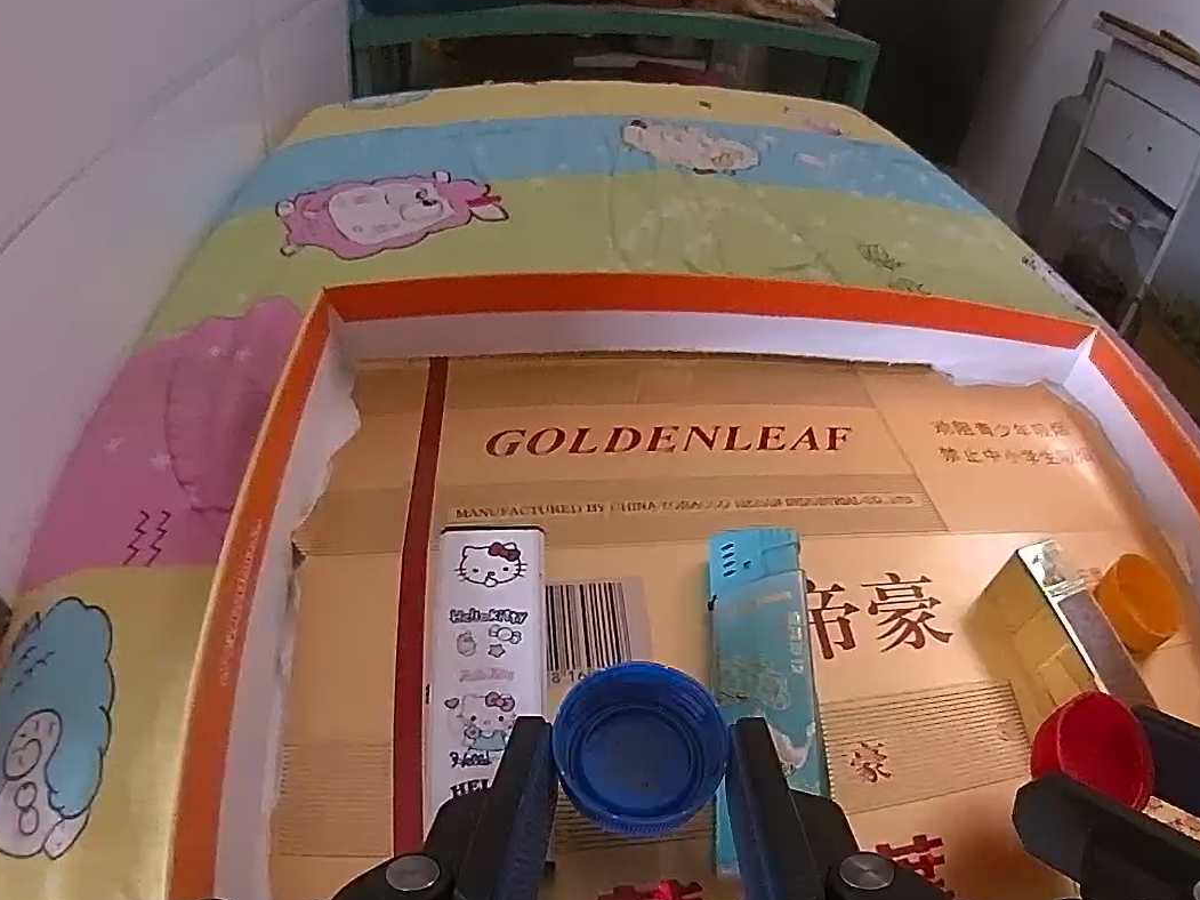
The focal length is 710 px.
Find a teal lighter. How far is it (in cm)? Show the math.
Pixel: (763, 653)
Opposite edges: (713, 671), (811, 659)
Span in pixels = sqrt((811 - 713)^2 + (671 - 659)^2) = 99 px
Real span ≈ 2.2 cm
Distance = focal length * real span / span in pixels = 710 * 2.2 / 99 = 15.8 cm
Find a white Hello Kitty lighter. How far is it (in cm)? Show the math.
Pixel: (485, 642)
Opposite edges: (430, 662), (546, 667)
Span in pixels = sqrt((546 - 430)^2 + (667 - 662)^2) = 116 px
Real span ≈ 2.5 cm
Distance = focal length * real span / span in pixels = 710 * 2.5 / 116 = 15.3 cm
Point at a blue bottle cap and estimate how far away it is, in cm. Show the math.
Pixel: (643, 741)
Opposite edges: (641, 661), (641, 836)
Span in pixels = 836 - 661 = 175 px
Real span ≈ 3.1 cm
Distance = focal length * real span / span in pixels = 710 * 3.1 / 175 = 12.6 cm
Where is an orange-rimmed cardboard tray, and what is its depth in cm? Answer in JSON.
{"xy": [660, 296], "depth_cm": 21.9}
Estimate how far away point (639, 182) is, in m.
0.348
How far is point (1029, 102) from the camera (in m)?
1.676
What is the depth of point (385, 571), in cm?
16.7
